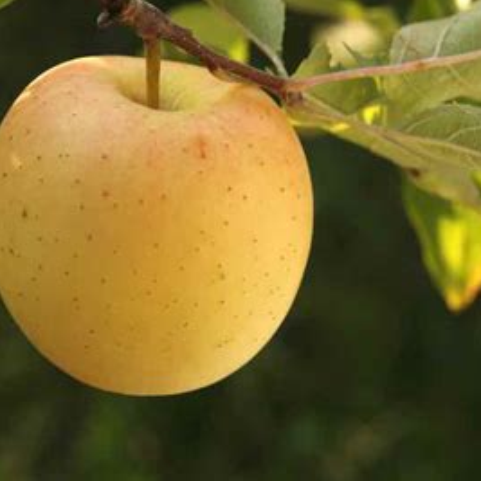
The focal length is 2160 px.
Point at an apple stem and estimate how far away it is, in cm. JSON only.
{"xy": [152, 71], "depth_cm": 48.7}
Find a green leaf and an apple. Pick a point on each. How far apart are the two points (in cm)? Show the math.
Green leaf: at (463, 146), depth ≈ 48.6 cm
Apple: at (145, 222), depth ≈ 47.0 cm
Gap in the image plane ≈ 7.3 cm
Depth gap = 48.6 − 47.0 = 1.6 cm
Total distance = √(gap in the image plane² + depth gap²) = √(7.3² + 1.6²) = 7.5 cm
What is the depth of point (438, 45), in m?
0.50
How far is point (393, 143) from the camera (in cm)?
50.1
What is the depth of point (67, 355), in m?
0.49
